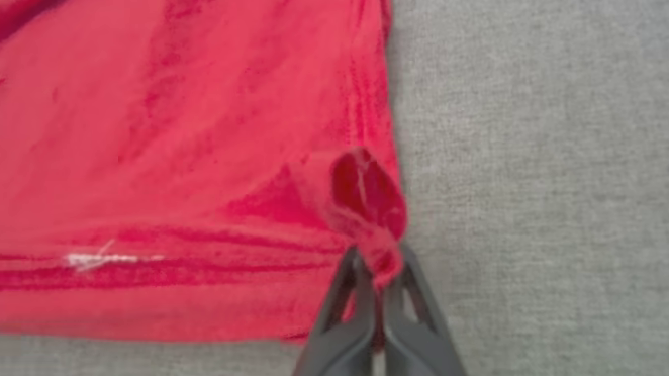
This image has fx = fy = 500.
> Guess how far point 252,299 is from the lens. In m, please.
Looks like 0.154 m.
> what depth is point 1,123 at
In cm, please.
Point 1,123 sits about 26.4 cm away.
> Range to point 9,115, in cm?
That's 26.5 cm.
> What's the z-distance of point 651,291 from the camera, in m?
I'd estimate 0.118 m.
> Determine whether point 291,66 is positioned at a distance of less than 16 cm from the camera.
No.
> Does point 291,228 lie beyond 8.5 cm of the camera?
Yes.
